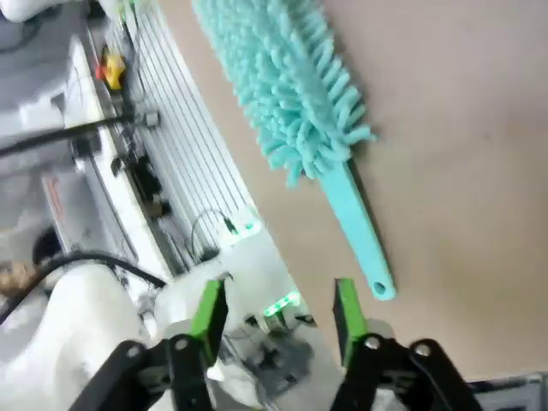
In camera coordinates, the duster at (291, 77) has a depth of 23.4 centimeters.
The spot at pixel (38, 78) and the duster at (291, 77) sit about 413.6 centimeters from each other.
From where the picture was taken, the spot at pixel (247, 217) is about 61.8 centimeters away.
